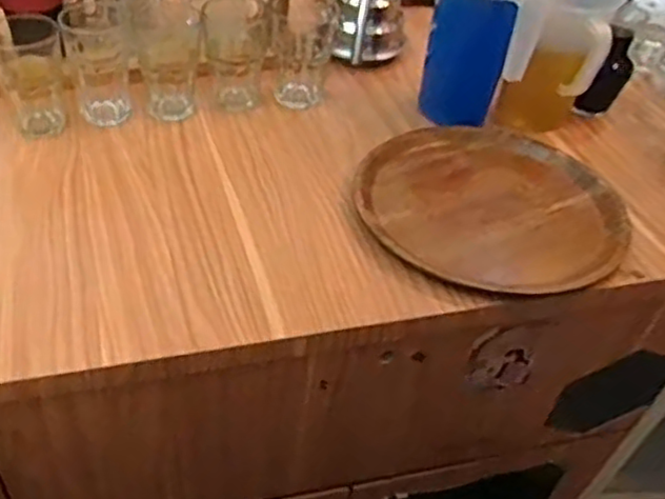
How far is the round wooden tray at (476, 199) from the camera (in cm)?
78.6
